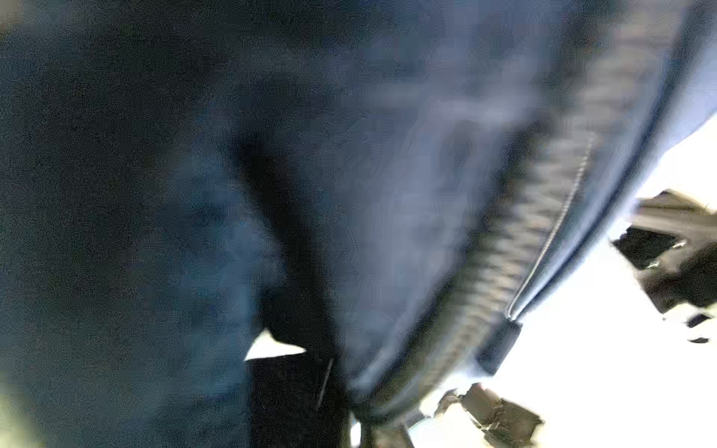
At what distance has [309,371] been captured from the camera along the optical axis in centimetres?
9.5

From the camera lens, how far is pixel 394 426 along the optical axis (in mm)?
62

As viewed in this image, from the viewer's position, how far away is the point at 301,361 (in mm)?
97
